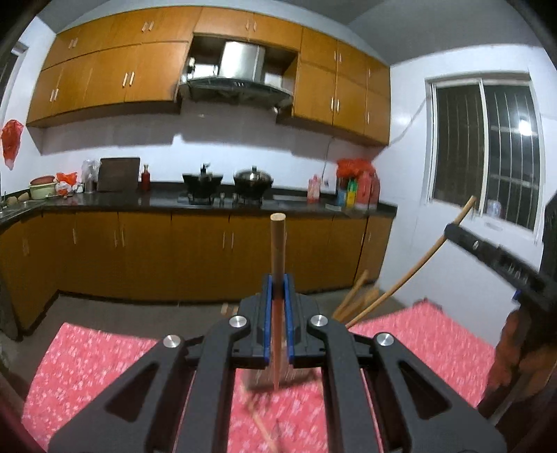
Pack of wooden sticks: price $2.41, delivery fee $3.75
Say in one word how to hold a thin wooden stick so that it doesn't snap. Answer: Gently
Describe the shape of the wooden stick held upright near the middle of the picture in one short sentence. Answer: It is long, thin and straight.
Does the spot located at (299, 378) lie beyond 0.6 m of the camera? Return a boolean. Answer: false
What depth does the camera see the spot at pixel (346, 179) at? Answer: 2.11 m
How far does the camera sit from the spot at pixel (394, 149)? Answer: 1.85 m
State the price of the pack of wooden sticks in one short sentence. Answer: The pack of wooden sticks costs $2.41.
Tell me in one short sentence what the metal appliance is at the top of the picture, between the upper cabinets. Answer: It is a range hood.
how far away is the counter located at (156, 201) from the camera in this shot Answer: 1.25 m
